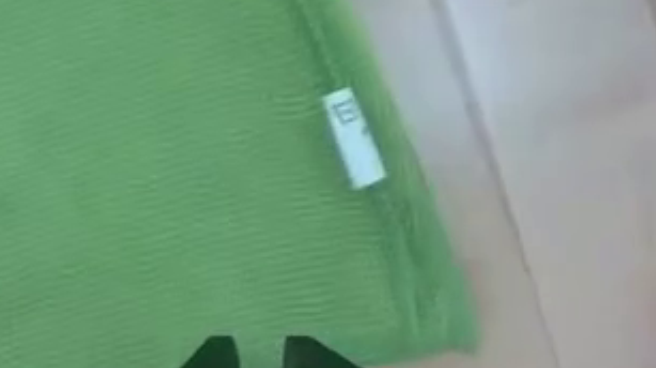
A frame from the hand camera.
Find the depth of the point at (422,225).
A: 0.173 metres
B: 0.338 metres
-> A
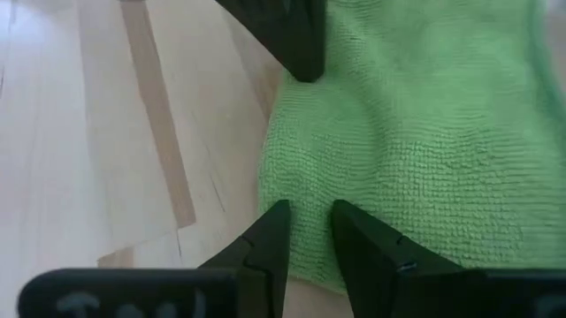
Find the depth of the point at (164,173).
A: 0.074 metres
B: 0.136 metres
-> B
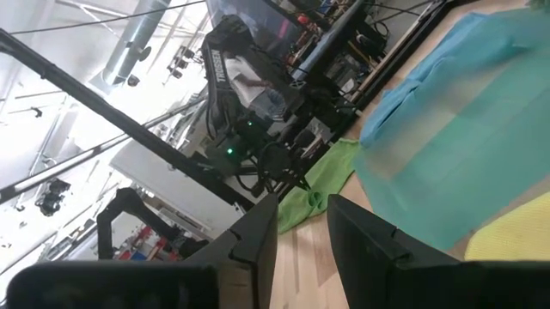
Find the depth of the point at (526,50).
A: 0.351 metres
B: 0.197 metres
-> A
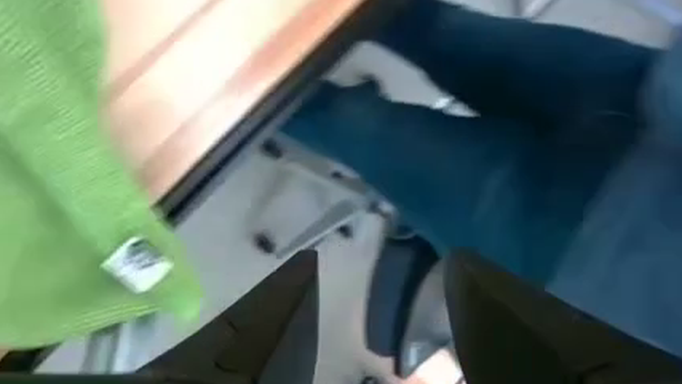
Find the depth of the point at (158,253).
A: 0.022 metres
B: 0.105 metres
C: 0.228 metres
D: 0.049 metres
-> C
